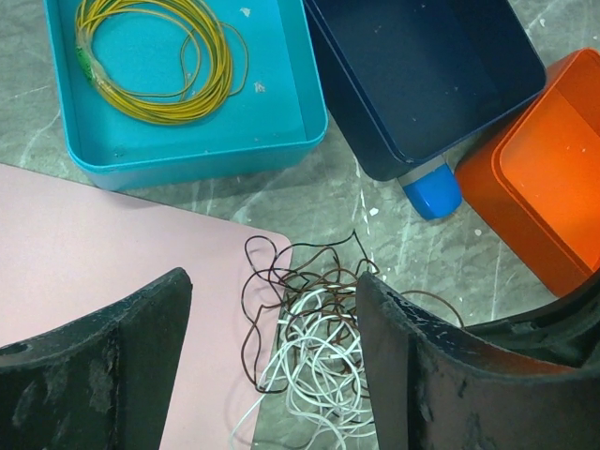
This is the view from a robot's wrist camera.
How far must I push the gripper forward so the fingertips line up with the blue eraser @ (434, 191)? Round it.
Answer:
7 in.
How far must I push the gripper forward so the fingertips line up with the yellow coil @ (188, 21)? Round it.
Answer:
11 in.
How far must I push the gripper forward so the fingertips line up with the orange tray @ (556, 180)? Round it.
Answer:
9 in.
What side-to-side motion aligns the claw with the orange tray @ (556, 180)? Round it.
Answer:
Right by 11 in.
The gripper must shift which way to line up with the yellow coil @ (188, 21), left or right?
Answer:
Left.
Looking at this frame, should the TCP go left to align with the blue eraser @ (434, 191)? Return a boolean.
Answer:
False
